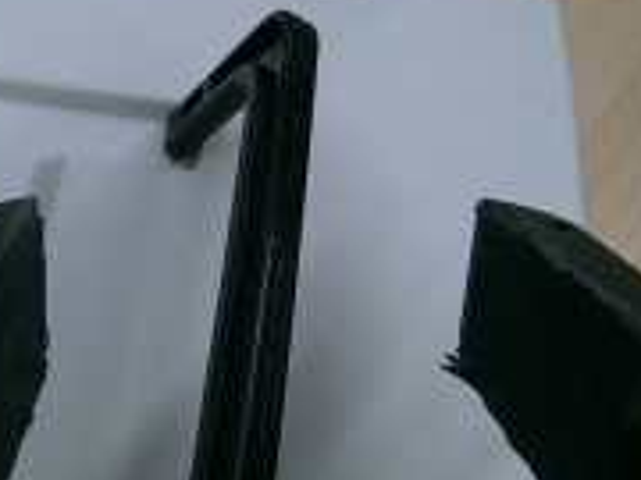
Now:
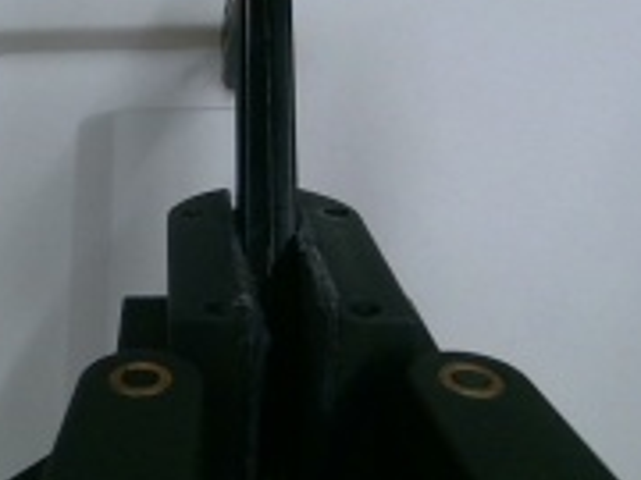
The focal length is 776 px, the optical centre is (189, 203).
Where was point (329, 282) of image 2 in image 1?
on the gripper
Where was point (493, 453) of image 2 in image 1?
on the gripper
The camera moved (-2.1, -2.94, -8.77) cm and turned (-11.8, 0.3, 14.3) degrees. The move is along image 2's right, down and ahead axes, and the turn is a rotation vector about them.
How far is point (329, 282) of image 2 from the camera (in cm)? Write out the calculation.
Match in image 1: it moves with the camera, so can't triangulate
Depth by eye: about 7.7 cm
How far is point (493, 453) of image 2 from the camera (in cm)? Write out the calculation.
Match in image 1: it moves with the camera, so can't triangulate
Depth by eye: about 5.8 cm
